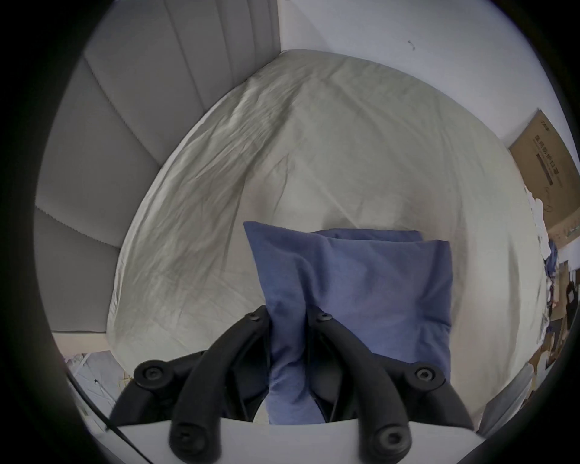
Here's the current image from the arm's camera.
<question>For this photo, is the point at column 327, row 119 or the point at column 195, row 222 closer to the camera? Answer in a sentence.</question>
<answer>The nearer one is the point at column 195, row 222.</answer>
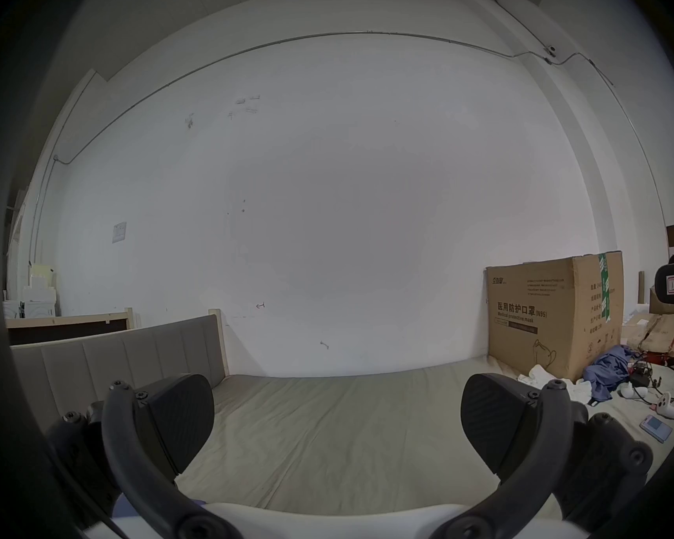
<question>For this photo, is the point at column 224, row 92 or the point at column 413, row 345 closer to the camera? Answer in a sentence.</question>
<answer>The nearer one is the point at column 413, row 345.</answer>
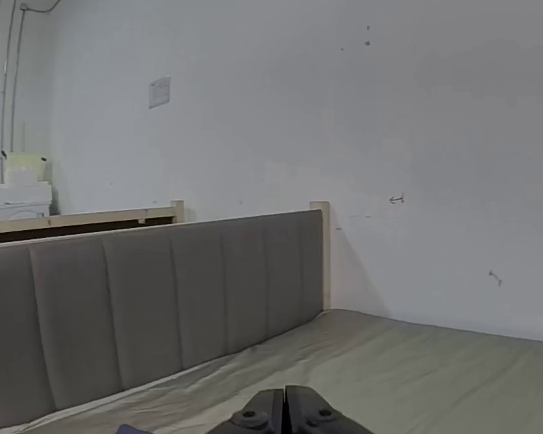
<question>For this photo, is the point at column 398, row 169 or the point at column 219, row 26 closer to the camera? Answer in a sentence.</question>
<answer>The nearer one is the point at column 398, row 169.</answer>
